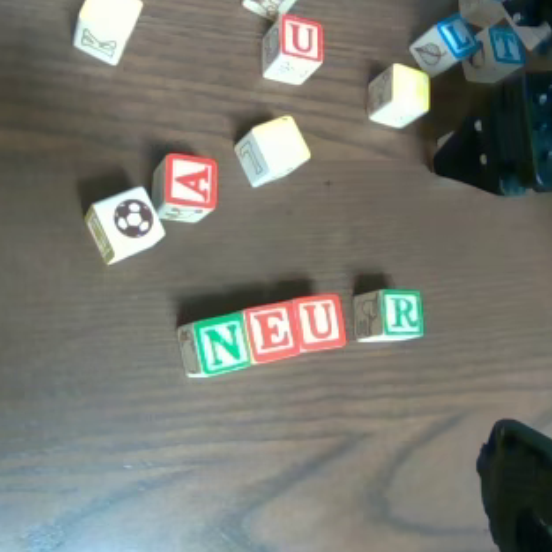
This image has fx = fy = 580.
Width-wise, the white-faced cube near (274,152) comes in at 4.0 cm.
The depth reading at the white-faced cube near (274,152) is 34.0 cm.
